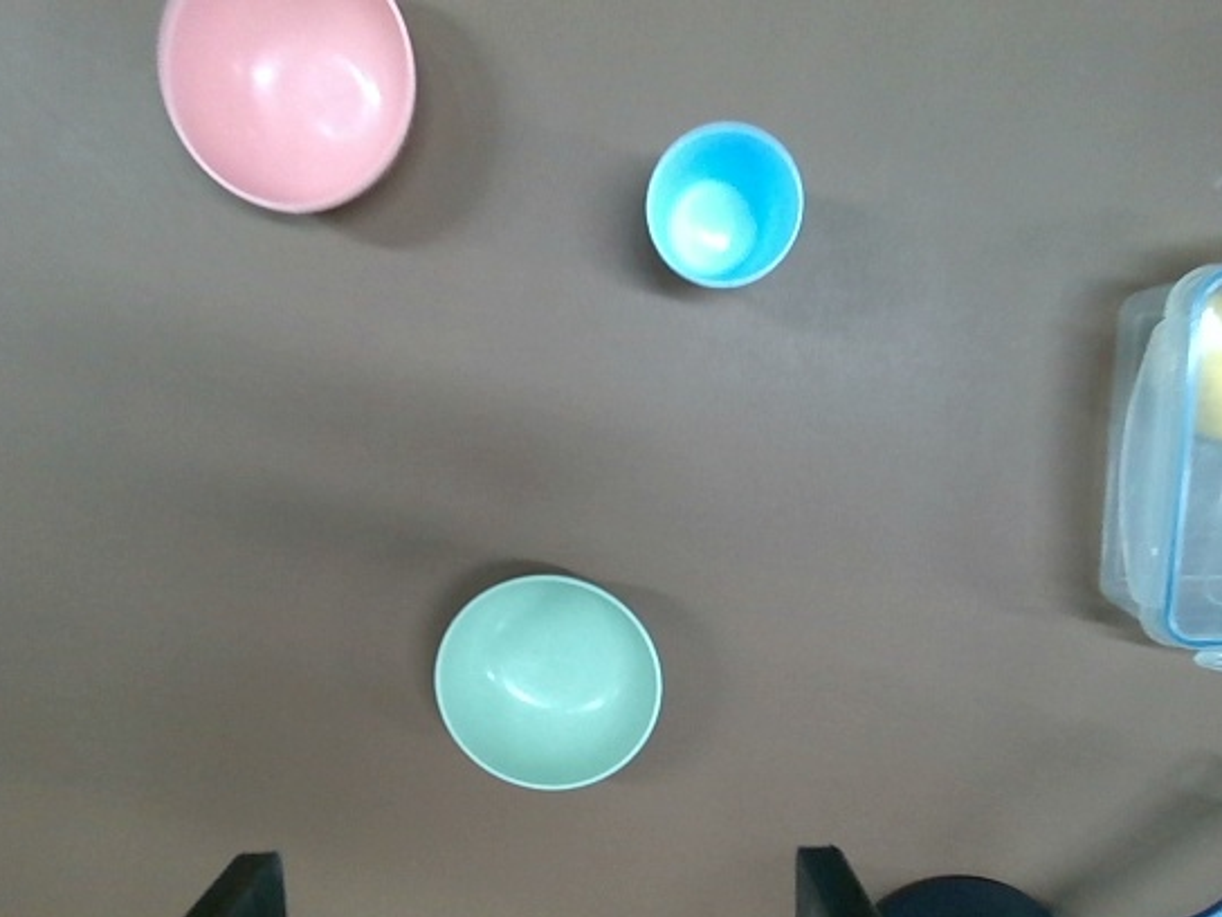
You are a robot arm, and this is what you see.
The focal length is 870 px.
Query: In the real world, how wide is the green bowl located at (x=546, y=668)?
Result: Approx. 139 mm
